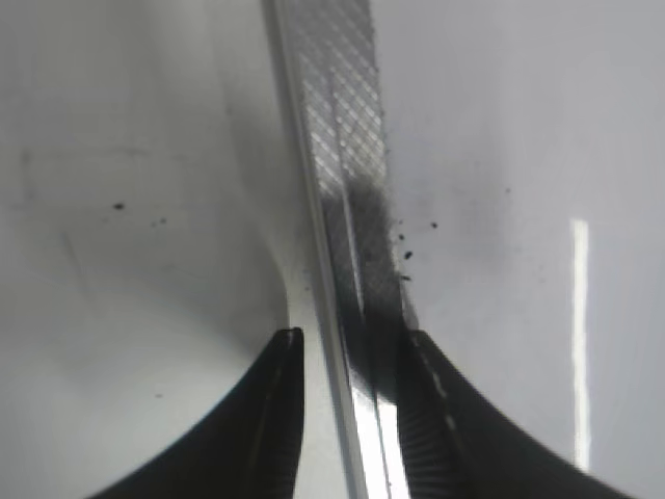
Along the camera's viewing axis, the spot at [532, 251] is 120 millimetres out.
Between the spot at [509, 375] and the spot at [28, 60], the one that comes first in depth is the spot at [28, 60].
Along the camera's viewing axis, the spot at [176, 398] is 111 millimetres out.
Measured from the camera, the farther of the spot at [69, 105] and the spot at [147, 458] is the spot at [147, 458].
